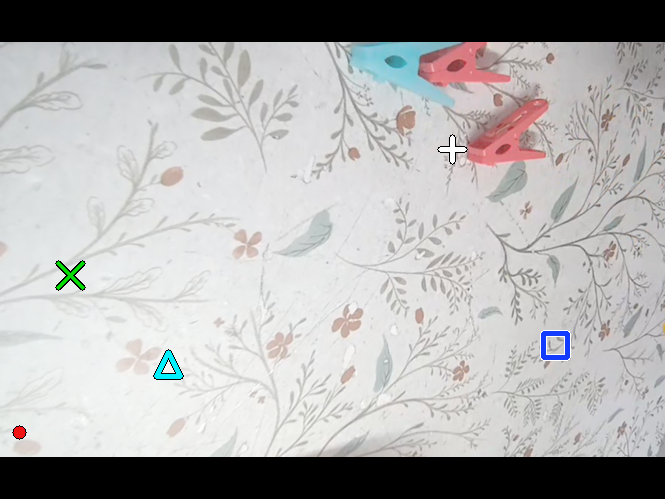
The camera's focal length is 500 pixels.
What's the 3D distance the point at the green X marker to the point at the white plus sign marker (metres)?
approx. 0.170 m
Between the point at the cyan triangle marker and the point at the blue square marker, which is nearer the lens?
the point at the cyan triangle marker
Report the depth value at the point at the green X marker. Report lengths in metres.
approx. 0.179 m
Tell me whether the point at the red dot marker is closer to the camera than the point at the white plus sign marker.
yep
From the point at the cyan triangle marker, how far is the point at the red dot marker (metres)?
approx. 0.048 m
